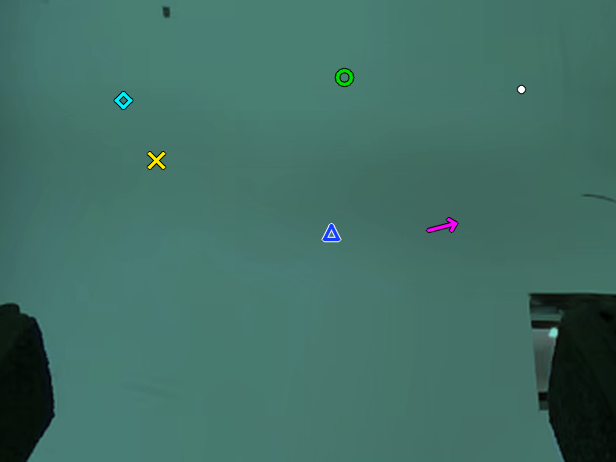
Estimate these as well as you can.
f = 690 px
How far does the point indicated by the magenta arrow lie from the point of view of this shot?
14.2 in
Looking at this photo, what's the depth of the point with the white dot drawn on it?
15.5 in
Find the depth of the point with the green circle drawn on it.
14.8 in
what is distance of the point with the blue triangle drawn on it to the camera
13.7 in
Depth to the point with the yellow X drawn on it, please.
13.6 in
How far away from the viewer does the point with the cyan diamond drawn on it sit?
13.9 in
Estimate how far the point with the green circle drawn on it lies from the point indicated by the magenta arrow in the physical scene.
3.9 in
